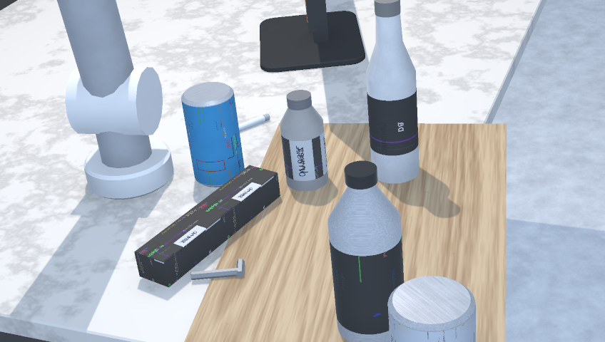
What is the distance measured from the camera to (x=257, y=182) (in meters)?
1.159

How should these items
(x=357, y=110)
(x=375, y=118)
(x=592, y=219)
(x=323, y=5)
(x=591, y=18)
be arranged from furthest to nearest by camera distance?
(x=591, y=18), (x=592, y=219), (x=323, y=5), (x=357, y=110), (x=375, y=118)

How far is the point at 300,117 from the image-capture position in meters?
1.156

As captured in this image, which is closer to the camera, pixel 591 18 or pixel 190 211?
pixel 190 211

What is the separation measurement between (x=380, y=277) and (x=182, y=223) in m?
0.292

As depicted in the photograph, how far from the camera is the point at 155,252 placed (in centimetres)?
104.8

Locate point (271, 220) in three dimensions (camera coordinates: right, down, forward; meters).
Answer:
(-0.037, 0.059, 1.147)

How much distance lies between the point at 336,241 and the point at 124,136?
42.1 centimetres

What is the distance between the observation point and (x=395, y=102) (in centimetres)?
113.7

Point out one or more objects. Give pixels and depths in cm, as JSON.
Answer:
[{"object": "can", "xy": [212, 132], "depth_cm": 118.8}, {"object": "bottle", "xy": [392, 99], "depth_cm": 113.6}]

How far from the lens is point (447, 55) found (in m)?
1.520

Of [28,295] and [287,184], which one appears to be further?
[287,184]

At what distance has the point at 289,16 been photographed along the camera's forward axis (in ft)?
5.595

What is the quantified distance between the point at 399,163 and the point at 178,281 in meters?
0.312

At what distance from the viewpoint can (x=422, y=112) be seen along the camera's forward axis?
53.49 inches

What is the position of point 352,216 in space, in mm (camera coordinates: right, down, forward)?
(46, 41, 874)

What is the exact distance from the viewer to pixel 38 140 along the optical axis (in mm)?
1396

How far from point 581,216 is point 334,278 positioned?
5.797ft
